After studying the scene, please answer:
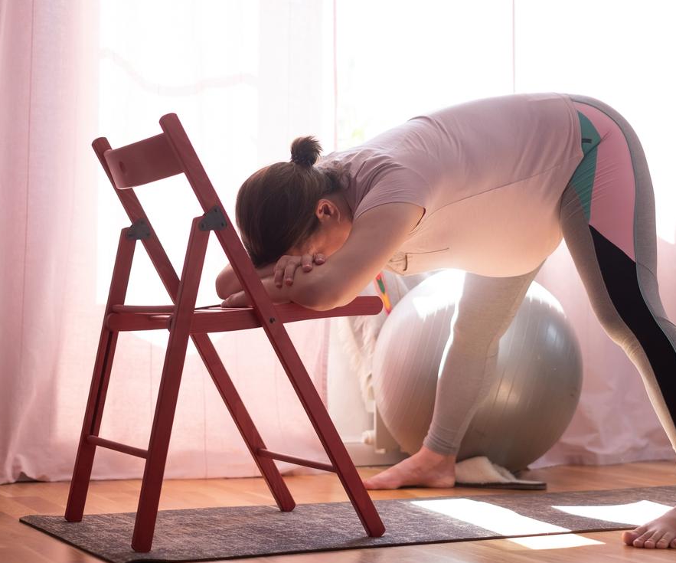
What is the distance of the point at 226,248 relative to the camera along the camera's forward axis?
1.66 m

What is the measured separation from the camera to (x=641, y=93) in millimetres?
3472

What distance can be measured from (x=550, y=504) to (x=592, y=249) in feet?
2.21

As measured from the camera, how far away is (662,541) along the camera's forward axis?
5.68ft

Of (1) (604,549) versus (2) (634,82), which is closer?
(1) (604,549)

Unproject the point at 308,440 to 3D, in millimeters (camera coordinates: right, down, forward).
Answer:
(-86, 471, 2857)

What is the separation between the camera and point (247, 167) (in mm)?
2827

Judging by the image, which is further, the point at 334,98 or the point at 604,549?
the point at 334,98

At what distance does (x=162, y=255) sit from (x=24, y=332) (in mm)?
814

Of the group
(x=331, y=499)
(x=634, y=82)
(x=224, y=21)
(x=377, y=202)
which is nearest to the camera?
(x=377, y=202)

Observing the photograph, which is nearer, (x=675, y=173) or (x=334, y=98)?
(x=334, y=98)

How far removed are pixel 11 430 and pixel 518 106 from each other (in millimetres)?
1523

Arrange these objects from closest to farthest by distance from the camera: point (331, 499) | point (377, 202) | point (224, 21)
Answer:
point (377, 202), point (331, 499), point (224, 21)

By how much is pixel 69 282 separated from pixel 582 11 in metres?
2.01

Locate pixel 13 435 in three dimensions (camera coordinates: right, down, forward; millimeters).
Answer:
(-842, 399, 2498)

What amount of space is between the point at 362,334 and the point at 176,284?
1.22m

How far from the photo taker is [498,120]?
191 cm

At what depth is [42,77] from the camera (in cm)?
258

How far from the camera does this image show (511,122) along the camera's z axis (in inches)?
75.6

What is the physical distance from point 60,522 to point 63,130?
1149mm

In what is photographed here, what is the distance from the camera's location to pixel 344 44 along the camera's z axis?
3082 mm

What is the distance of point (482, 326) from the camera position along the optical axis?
7.90ft

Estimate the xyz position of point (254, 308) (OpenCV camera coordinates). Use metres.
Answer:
(-0.15, 0.05, 1.70)
